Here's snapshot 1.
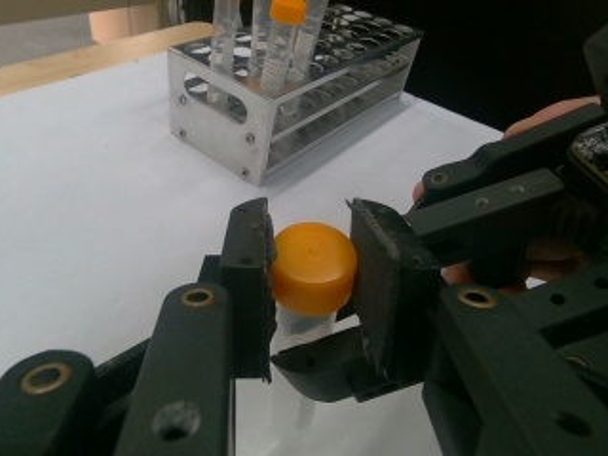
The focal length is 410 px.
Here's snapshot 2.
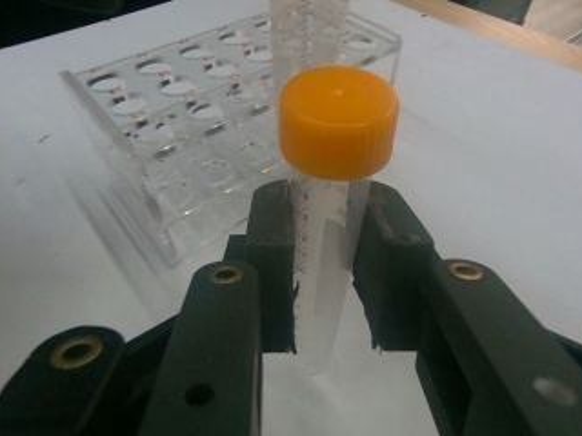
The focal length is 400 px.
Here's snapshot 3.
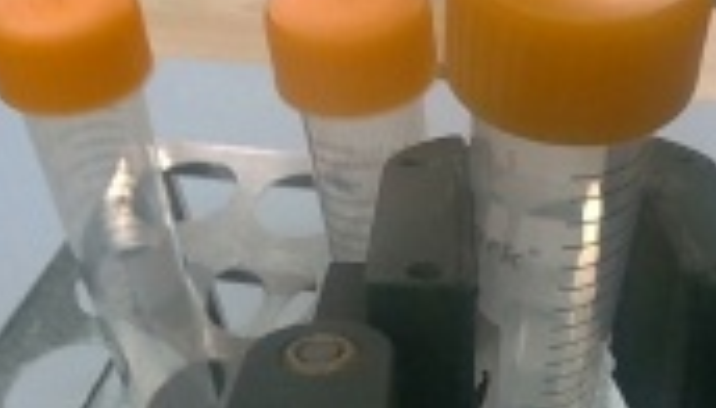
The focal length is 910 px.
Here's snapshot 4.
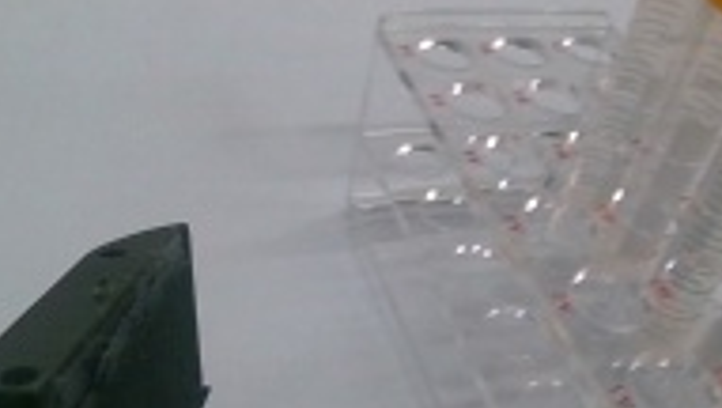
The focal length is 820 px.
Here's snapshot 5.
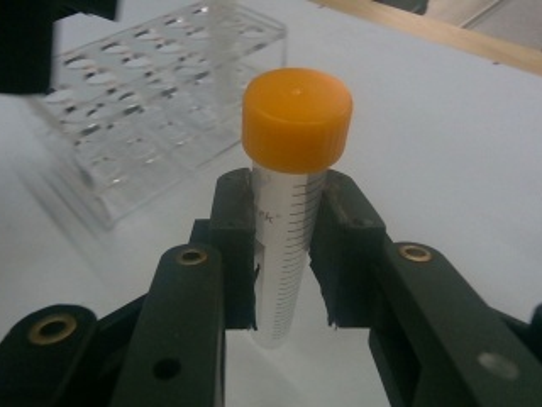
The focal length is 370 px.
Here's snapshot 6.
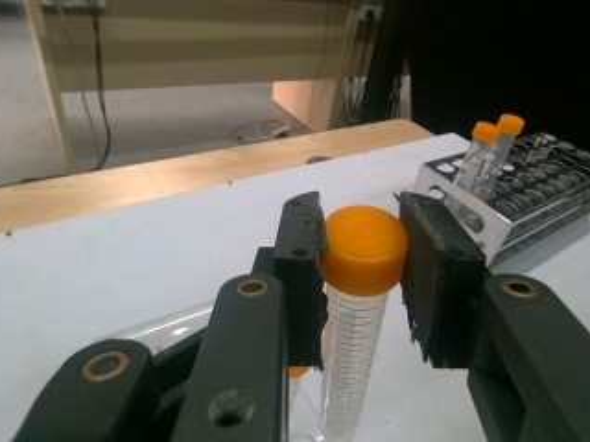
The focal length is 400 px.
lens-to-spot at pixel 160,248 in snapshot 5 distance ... 20.9 centimeters.
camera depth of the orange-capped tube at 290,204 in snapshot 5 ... 7.3 centimeters.
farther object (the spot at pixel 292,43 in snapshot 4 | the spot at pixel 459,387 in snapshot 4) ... The spot at pixel 292,43 in snapshot 4.
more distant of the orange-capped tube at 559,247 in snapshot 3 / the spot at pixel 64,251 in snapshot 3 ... The spot at pixel 64,251 in snapshot 3.
